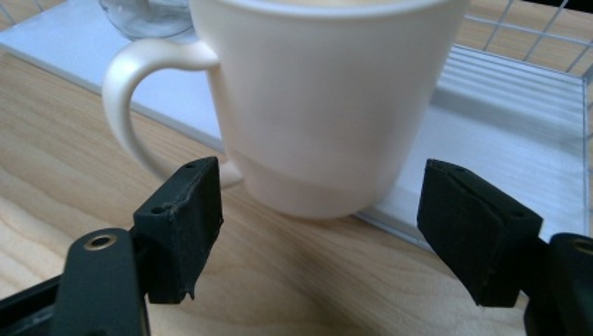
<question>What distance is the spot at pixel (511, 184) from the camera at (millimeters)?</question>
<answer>145</answer>
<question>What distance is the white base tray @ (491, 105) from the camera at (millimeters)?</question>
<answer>177</answer>
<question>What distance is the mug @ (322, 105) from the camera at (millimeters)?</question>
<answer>86</answer>
